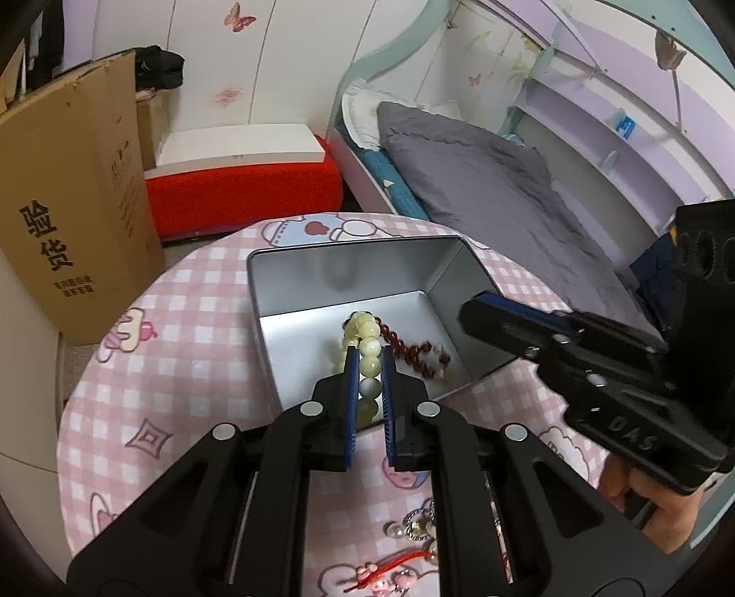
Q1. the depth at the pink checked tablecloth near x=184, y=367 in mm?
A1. 142 mm

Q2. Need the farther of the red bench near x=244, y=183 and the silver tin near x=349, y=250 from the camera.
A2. the red bench

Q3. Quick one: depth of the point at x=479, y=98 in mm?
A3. 1305 mm

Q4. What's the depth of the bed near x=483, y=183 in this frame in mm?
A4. 937 mm

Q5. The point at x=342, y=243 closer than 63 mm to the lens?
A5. no

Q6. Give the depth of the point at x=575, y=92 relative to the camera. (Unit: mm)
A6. 1029 mm

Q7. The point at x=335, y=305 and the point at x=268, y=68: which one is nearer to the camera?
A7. the point at x=335, y=305

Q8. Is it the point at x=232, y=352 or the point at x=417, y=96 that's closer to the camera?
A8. the point at x=232, y=352

